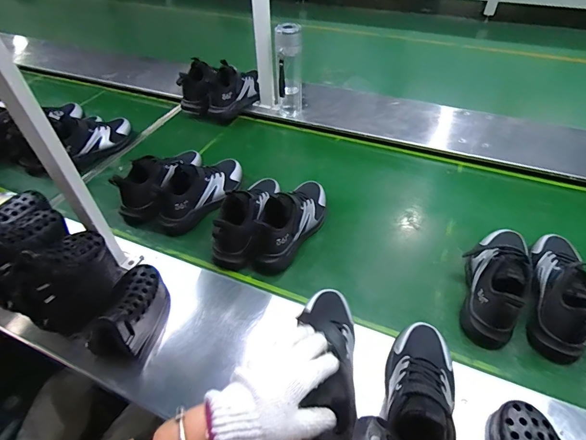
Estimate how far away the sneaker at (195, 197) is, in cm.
78.0
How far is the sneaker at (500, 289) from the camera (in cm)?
59.3
